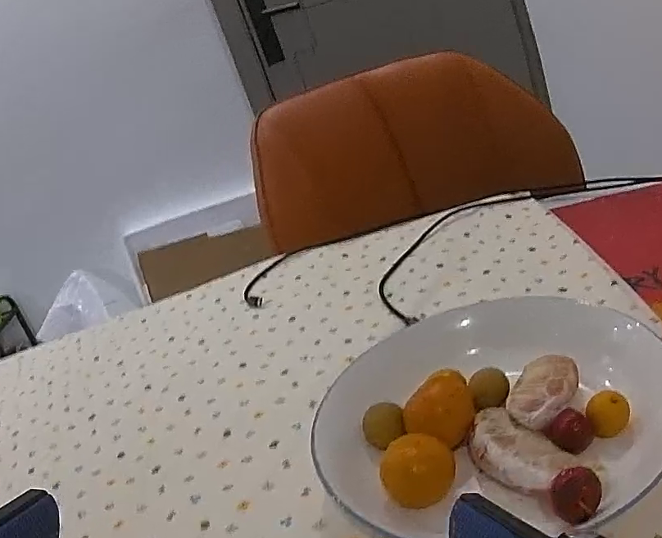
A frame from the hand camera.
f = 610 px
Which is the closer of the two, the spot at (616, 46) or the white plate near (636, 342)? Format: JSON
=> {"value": "white plate near (636, 342)"}
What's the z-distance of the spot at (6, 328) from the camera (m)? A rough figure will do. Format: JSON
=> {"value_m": 1.89}
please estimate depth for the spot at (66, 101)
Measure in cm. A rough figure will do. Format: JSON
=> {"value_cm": 172}
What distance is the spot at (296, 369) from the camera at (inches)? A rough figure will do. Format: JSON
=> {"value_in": 18}
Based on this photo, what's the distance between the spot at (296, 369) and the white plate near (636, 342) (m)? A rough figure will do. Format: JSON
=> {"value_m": 0.25}
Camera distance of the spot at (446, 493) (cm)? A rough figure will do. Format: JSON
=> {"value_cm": 29}
